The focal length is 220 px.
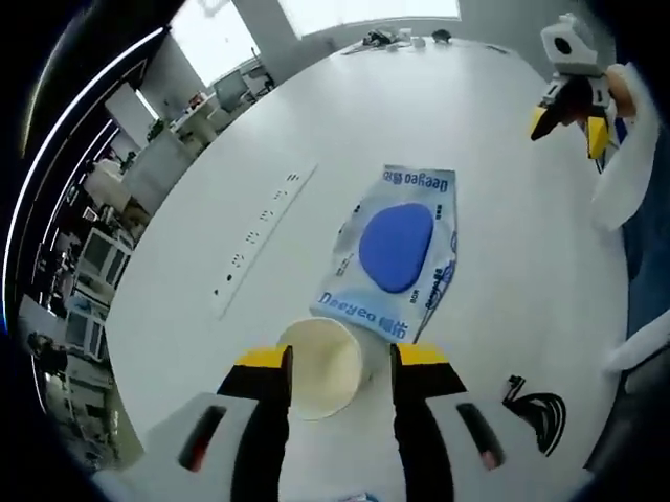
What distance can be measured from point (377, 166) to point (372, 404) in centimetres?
31.3

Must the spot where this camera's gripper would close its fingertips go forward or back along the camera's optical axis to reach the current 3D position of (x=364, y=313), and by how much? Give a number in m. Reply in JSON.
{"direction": "forward", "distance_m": 0.078}

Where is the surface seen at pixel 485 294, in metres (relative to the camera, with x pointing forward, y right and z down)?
(0.189, 0.146, 0.048)

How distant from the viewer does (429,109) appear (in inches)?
14.66

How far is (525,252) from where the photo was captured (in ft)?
0.627

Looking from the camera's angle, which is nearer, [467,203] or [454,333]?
[454,333]

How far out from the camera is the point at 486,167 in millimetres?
262

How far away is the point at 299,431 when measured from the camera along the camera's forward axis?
170 mm

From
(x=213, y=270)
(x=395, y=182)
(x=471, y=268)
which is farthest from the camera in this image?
(x=213, y=270)

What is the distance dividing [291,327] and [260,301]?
0.135 meters

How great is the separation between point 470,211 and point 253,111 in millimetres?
850

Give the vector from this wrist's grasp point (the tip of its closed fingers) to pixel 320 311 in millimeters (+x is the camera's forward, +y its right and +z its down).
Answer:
(82, -19, 10)

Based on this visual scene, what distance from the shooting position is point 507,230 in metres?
0.211

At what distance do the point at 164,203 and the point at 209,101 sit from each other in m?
2.733

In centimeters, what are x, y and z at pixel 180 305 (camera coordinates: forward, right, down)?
(30.8, -29.1, 10.4)

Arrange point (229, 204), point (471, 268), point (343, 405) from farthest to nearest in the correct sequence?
point (229, 204) > point (471, 268) > point (343, 405)

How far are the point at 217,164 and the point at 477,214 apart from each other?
2.103 ft

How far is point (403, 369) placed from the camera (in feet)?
0.276

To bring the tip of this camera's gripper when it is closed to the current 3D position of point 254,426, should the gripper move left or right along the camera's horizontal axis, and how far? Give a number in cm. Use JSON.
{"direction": "left", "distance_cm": 2.4}

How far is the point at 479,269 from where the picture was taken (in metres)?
0.203

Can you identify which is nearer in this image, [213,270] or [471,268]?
[471,268]

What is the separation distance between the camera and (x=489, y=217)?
22.7cm

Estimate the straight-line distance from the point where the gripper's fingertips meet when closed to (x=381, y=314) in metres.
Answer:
0.090

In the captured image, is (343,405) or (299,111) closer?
(343,405)

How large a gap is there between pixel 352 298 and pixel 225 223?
29.2cm

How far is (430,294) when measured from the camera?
19.9cm

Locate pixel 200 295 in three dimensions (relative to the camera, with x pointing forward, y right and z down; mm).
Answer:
(304, -235, 78)
